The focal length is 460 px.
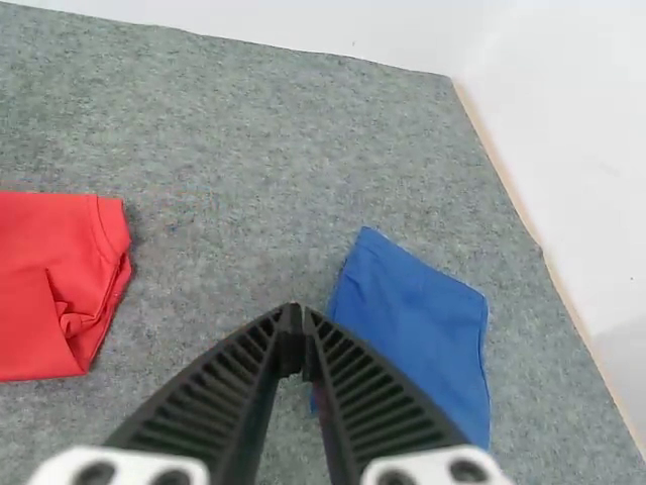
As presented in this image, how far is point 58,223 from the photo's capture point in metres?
0.342

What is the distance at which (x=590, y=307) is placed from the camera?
0.523 meters

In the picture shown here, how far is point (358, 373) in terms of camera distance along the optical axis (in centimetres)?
10.2

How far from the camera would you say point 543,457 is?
15.52 inches

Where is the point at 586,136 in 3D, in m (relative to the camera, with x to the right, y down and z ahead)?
(0.299, -0.114, 0.514)

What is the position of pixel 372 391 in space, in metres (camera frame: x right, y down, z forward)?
(0.011, 0.032, 0.097)

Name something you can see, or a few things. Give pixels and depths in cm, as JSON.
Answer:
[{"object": "folded blue shirt", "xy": [414, 323], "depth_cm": 39.1}]

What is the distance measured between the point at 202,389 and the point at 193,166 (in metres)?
0.359

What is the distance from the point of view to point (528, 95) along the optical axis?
22.75 inches

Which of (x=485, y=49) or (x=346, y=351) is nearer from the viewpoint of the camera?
(x=346, y=351)

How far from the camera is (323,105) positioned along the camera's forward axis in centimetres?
53.4

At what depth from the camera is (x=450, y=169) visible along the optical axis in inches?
21.70

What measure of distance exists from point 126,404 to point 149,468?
0.267 meters

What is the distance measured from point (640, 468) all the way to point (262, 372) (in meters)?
0.483

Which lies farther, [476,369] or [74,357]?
[476,369]

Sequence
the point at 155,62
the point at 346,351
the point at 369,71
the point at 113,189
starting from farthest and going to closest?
the point at 369,71 → the point at 155,62 → the point at 113,189 → the point at 346,351

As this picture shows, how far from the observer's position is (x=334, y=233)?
441mm

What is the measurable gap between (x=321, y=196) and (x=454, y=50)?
332 millimetres
